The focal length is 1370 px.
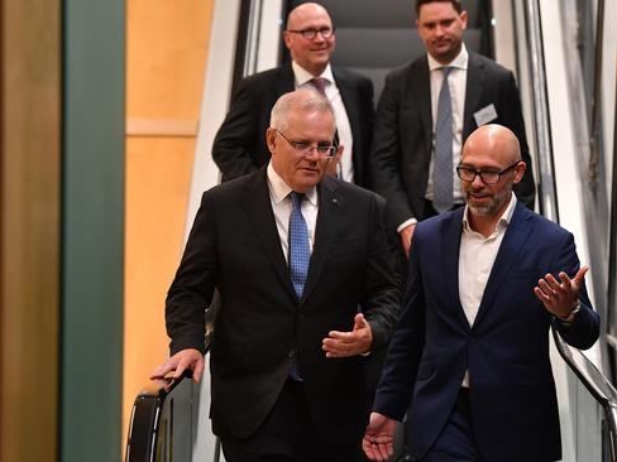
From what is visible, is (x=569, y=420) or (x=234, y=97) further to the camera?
(x=234, y=97)

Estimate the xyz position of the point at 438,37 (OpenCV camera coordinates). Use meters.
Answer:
(0.59, -0.88, 6.23)

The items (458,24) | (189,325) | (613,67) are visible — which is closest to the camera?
(189,325)

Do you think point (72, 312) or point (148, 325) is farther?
point (148, 325)

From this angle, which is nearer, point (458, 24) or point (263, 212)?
point (263, 212)

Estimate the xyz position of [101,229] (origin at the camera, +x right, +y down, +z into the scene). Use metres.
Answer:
(-0.70, -0.01, 4.69)

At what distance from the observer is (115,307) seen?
4.85 meters

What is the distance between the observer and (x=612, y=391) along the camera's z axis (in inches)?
158

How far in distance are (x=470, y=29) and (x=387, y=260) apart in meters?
3.98

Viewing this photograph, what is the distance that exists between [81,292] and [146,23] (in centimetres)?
555

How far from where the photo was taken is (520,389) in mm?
4215

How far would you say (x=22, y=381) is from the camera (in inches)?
144

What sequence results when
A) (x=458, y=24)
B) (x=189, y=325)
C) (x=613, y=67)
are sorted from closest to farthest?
(x=189, y=325) < (x=458, y=24) < (x=613, y=67)

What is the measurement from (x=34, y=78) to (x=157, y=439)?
42.4 inches

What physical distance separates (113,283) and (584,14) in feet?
16.2

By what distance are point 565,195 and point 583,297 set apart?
2.53 metres

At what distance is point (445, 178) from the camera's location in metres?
6.07

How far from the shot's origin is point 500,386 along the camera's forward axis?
4.22 m

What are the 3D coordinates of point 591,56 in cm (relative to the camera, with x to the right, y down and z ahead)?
(181, -112, 875)

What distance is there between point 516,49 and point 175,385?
406 centimetres

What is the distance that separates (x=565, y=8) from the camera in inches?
359

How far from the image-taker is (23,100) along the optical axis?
366 centimetres

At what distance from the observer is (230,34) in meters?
7.59
